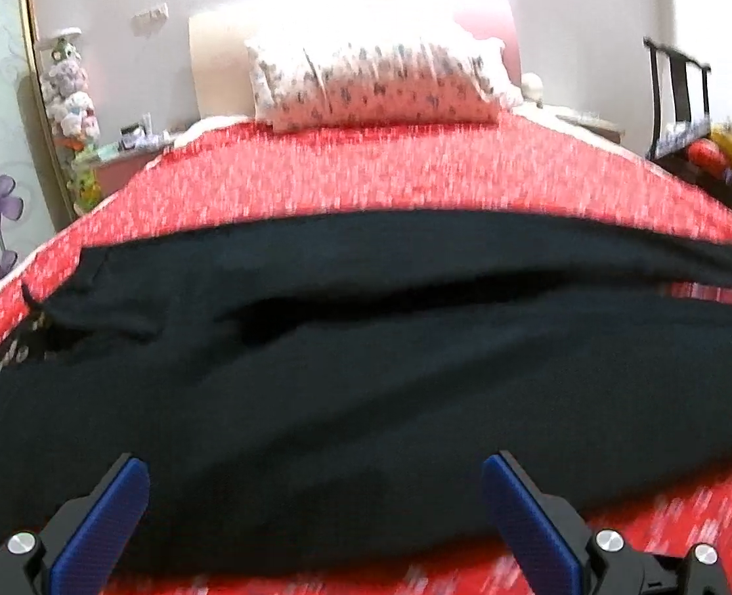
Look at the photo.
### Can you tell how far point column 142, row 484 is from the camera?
3.7 inches or so.

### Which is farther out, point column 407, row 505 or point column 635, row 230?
Point column 635, row 230 is further.

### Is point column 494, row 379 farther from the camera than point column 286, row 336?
No

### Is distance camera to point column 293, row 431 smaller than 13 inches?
Yes

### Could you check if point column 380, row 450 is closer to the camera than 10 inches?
Yes

